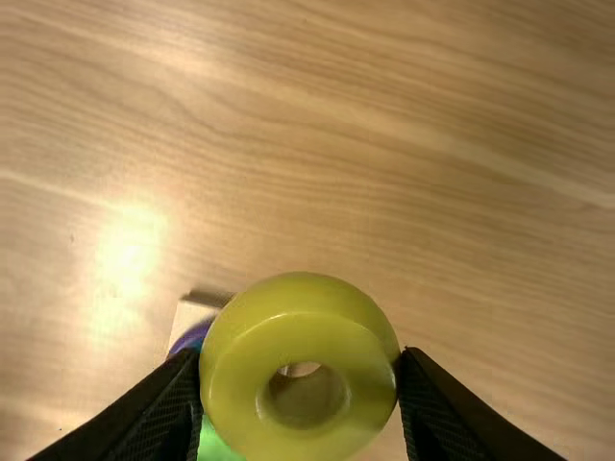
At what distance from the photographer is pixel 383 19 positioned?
258 millimetres

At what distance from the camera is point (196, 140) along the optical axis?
260 mm

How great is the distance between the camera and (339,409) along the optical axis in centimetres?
8.5

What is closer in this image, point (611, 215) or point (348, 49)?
point (348, 49)

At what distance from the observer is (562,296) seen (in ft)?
0.932

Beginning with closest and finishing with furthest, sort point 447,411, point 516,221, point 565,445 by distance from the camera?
point 447,411, point 516,221, point 565,445

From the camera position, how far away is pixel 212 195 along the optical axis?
10.40 inches

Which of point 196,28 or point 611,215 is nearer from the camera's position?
point 196,28

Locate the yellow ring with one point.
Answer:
[293,333]

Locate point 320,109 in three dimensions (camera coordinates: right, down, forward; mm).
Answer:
(13, -87, 262)

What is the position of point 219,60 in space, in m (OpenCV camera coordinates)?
(-0.056, -0.119, 0.255)

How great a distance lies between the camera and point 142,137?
25.8 centimetres

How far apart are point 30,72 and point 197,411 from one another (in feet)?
0.891

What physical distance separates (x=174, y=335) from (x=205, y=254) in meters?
0.059

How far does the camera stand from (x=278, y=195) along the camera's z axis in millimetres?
266

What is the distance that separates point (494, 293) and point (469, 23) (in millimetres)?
197

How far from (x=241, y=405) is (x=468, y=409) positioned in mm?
47

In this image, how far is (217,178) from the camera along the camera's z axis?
26.3 centimetres
